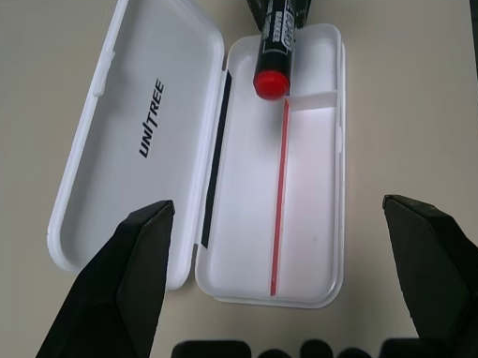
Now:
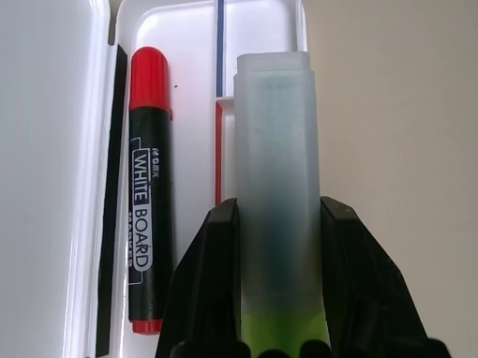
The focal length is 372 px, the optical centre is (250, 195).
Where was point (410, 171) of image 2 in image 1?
[410, 138]
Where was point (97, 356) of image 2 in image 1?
[202, 245]
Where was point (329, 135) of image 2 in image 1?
[356, 118]
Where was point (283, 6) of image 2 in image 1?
[331, 45]
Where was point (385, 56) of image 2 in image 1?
[396, 71]
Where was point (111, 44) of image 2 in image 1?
[223, 70]
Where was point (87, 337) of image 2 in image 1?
[197, 231]
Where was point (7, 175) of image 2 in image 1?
[166, 129]
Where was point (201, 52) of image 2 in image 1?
hidden
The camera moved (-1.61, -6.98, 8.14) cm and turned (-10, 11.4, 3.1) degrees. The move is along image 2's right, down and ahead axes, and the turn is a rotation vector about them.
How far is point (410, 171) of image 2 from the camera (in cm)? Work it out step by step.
Match in image 1: (410, 138)
Lens distortion: small
With the camera's turn undone = (410, 138) rotated by (10, -11.4, -3.1) degrees = (328, 68)
Parallax in y = 68 - 171 = -103 px
Pixels from centre = 68 - 195 = -127 px
Depth = (focal length * move down - pixels from centre * move ahead) / parallax = (372 * (-6.98) - (-127) * 8.14) / (-103) = (-2596.56 - (-1033.78)) / (-103) = -1562.78 / (-103) = 15.2 cm
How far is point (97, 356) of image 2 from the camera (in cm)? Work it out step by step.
Match in image 1: (202, 245)
Lens distortion: small
With the camera's turn undone = (202, 245) rotated by (10, -11.4, -3.1) degrees = (126, 185)
Parallax in y = 185 - 356 = -171 px
Pixels from centre = 185 - 195 = -10 px
Depth = (focal length * move down - pixels from centre * move ahead) / parallax = (372 * (-6.98) - (-10) * 8.14) / (-171) = (-2596.56 - (-81.4)) / (-171) = -2515.16 / (-171) = 14.7 cm
